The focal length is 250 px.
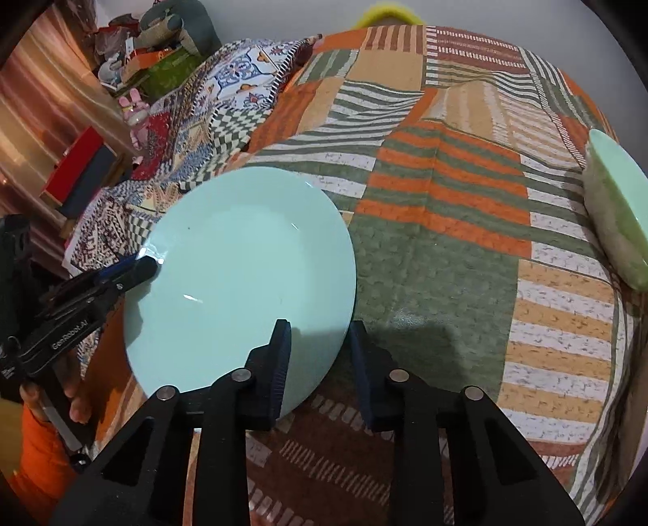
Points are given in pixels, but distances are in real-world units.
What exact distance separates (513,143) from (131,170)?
90.1cm

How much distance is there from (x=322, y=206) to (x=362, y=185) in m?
0.037

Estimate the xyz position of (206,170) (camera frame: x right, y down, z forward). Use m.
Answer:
(-0.159, -0.143, 0.317)

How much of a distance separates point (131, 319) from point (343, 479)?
7.21 inches

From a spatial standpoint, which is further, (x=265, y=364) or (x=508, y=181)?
(x=508, y=181)

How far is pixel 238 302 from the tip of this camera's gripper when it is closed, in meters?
0.057

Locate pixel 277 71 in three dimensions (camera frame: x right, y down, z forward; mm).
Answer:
(-76, -383, 369)

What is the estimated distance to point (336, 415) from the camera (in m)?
0.105

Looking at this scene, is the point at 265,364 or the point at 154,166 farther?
the point at 154,166

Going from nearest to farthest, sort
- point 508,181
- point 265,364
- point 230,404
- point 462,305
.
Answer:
point 230,404 → point 265,364 → point 462,305 → point 508,181

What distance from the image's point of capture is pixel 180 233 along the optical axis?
0.183 m

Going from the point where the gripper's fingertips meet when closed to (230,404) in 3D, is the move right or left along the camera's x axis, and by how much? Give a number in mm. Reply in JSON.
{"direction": "left", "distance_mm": 26}

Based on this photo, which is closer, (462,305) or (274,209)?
(462,305)

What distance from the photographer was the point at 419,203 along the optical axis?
144 mm

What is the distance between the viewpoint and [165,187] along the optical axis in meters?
0.363

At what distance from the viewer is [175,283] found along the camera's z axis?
16.9 cm

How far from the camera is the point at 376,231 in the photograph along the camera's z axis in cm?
14.5

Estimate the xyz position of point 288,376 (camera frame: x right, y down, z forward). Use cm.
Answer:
(-1.4, 5.4, 11.7)

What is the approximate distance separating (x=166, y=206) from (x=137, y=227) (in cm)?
7.7

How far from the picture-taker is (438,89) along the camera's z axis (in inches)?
10.11

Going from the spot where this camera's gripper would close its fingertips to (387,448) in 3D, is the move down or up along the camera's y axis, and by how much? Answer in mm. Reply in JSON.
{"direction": "down", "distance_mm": 45}

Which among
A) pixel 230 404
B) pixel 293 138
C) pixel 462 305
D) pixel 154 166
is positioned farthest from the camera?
pixel 154 166

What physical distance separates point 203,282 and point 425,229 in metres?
0.150

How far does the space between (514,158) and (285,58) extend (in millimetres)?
459

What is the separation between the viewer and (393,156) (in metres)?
0.164

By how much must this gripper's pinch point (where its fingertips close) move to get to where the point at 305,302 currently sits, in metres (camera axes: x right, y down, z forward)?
(-0.008, -0.019, 0.005)

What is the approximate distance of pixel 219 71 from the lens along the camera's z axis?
0.378m
